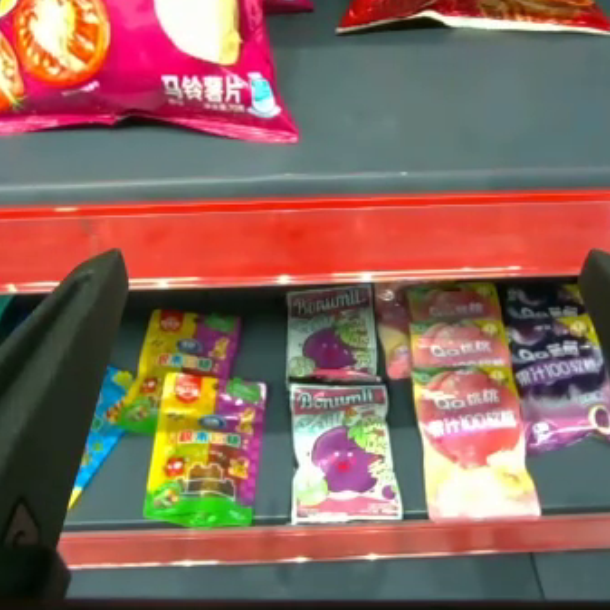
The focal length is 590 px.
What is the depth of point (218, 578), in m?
0.614
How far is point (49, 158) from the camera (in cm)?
28.6
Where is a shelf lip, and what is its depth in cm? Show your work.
Position in the image: (250, 241)
Opposite edges: (311, 197), (314, 282)
Size in pixels = sqrt((314 - 311)^2 + (282 - 197)^2) = 85 px
Actual size: about 3.9 cm
Depth = focal length * actual size / size in pixels = 590 * 3.9 / 85 = 27.1 cm
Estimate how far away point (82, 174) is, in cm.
27.3
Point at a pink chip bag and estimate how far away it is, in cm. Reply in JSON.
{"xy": [129, 38], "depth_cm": 26.2}
